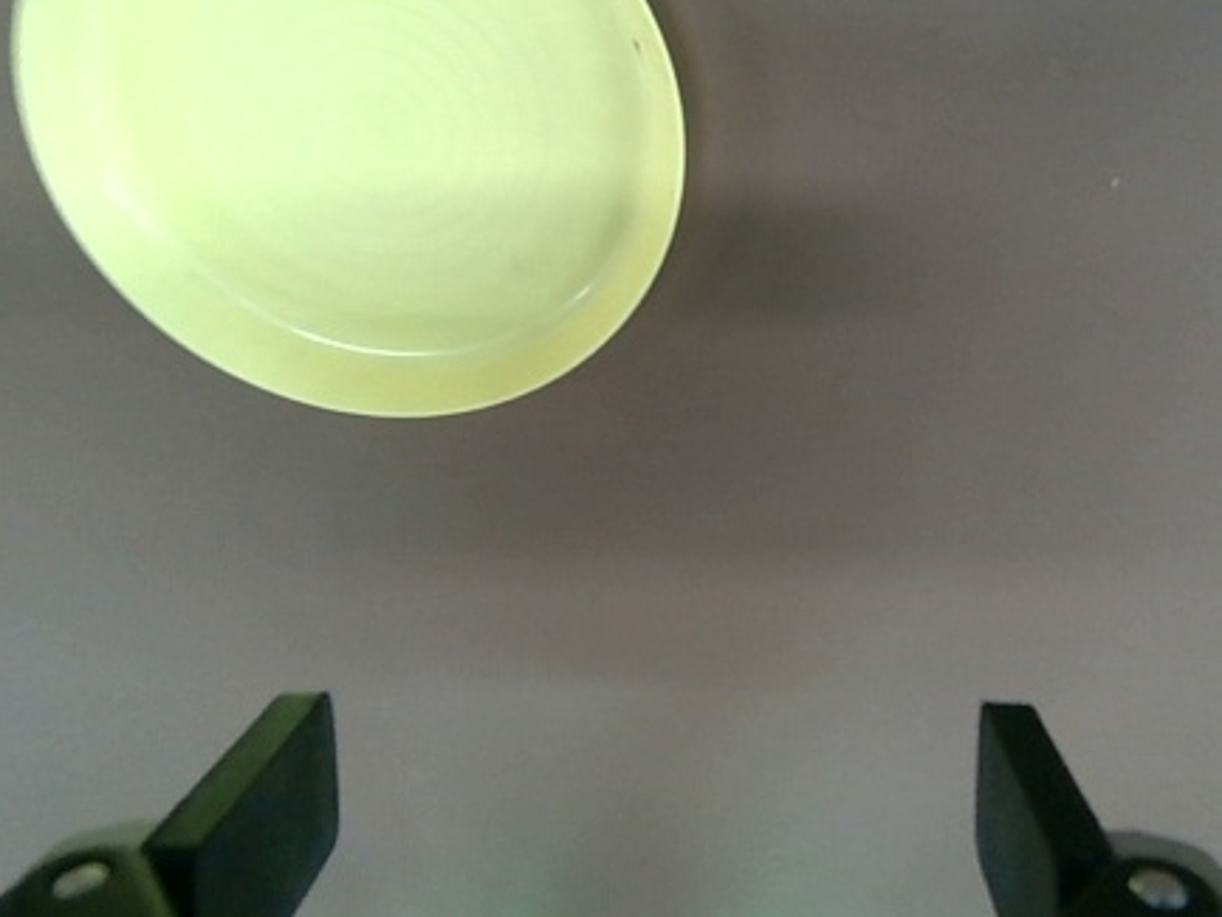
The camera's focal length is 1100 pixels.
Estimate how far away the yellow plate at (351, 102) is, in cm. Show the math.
True span: about 18.7 cm
Opposite edges: (18, 100), (678, 100)
Apparent span = 678 - 18 = 660 px
Distance from the camera = focal length * true span / apparent span = 1100 * 18.7 / 660 = 31.2 cm
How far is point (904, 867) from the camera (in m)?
0.488
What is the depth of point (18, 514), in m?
0.396
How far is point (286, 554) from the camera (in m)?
0.403
